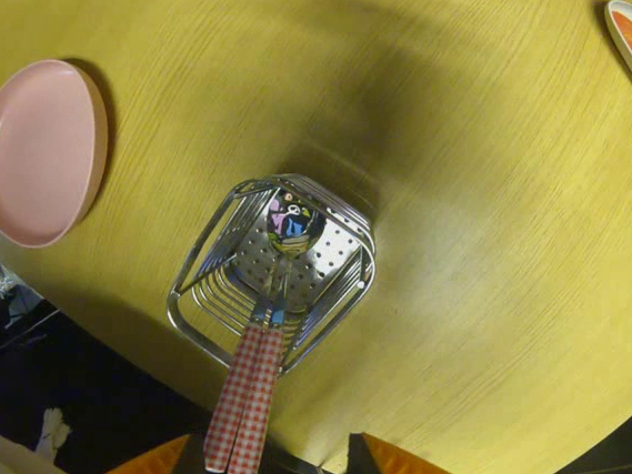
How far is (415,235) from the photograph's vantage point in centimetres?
24.2

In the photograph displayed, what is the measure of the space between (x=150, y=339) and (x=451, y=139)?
0.31 meters

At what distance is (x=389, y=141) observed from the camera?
236mm

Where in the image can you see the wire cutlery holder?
[263,264]

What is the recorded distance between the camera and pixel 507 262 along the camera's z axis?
23.6cm

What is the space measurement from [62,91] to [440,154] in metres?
0.32

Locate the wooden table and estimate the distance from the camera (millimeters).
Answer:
(450, 223), 238 millimeters

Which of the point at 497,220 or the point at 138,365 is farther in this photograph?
the point at 138,365

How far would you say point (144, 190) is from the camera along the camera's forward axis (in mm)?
266

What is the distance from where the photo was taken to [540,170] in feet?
0.73

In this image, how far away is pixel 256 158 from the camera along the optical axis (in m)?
0.25

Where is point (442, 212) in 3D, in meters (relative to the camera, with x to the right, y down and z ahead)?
(0.086, -0.022, 0.238)

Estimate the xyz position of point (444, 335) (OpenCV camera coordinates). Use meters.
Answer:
(0.097, 0.080, 0.249)

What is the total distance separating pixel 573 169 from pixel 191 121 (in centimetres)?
28.4

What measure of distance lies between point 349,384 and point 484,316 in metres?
0.12

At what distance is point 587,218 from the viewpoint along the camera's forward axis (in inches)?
8.73

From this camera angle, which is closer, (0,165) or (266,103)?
(266,103)

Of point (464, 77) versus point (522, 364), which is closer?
point (464, 77)

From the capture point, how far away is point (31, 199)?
0.927ft
